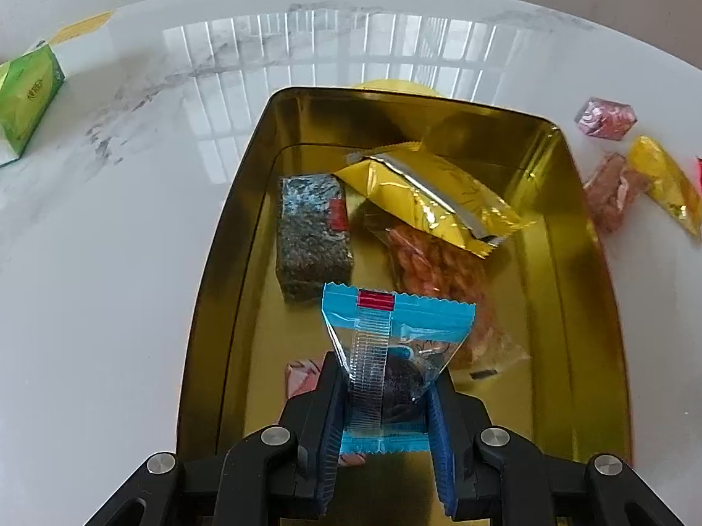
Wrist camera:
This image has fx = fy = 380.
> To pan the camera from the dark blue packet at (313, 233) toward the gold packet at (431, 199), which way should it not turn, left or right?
Left
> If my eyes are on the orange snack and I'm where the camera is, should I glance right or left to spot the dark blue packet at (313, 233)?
Left
